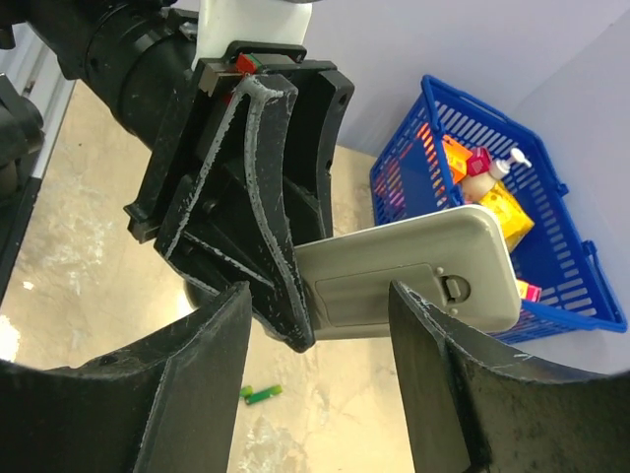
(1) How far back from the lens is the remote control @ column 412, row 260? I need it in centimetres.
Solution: 14.4 cm.
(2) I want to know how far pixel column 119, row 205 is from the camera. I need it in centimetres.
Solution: 47.8 cm.
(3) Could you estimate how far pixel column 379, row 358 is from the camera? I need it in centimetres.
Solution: 55.1 cm.
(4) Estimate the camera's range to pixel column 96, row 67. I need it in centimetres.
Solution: 16.7 cm.
